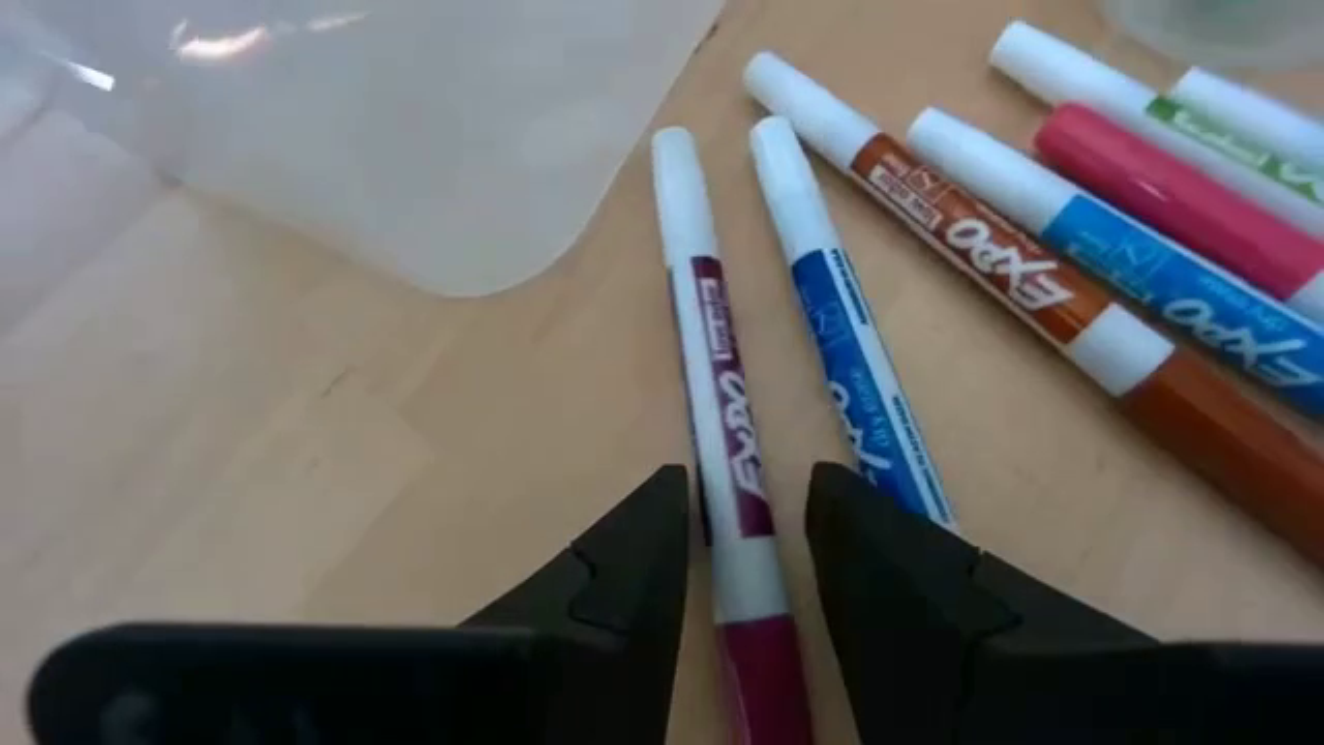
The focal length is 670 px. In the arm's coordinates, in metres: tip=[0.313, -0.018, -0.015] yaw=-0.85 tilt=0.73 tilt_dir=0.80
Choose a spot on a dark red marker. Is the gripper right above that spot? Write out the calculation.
Dark red marker: pixel (706, 383)
Going straight down, the gripper lands at: (730, 495)
Gap right in the image ≈ -0.003 m
Gap up in the image ≈ 0.016 m
Image right, in the arm's axes = (cos(yaw), sin(yaw)) = (cos(-0.85), sin(-0.85)) = (0.660, -0.751)
Image up, in the arm's axes = (-sin(yaw), cos(yaw)) = (0.751, 0.660)
Move = gap right × image right + gap up × image up = -0.003 × (0.660, -0.751) + 0.016 × (0.751, 0.660) = (0.010, 0.013) m
Goal = tip + move = (0.313, -0.018) + (0.010, 0.013) = (0.323, -0.005) m
Distance to move = √(0.010² + 0.013²) = 0.016 m
Lined up (within 0.02 m)? 0.016 < 0.02, so yes
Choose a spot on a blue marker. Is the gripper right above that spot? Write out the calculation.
Blue marker: pixel (849, 373)
Going straight down, the gripper lands at: (730, 495)
Gap right in the image ≈ 0.018 m
Gap up in the image ≈ 0.016 m
Image right, in the arm's axes = (cos(yaw), sin(yaw)) = (cos(-0.85), sin(-0.85)) = (0.660, -0.751)
Image up, in the arm's axes = (-sin(yaw), cos(yaw)) = (0.751, 0.660)
Move = gap right × image right + gap up × image up = 0.018 × (0.660, -0.751) + 0.016 × (0.751, 0.660) = (0.024, -0.003) m
Goal = tip + move = (0.313, -0.018) + (0.024, -0.003) = (0.337, -0.021) m
Distance to move = √(0.024² + (-0.003)²) = 0.024 m
Lined up (within 0.02 m)? 0.024 ≥ 0.02, so no
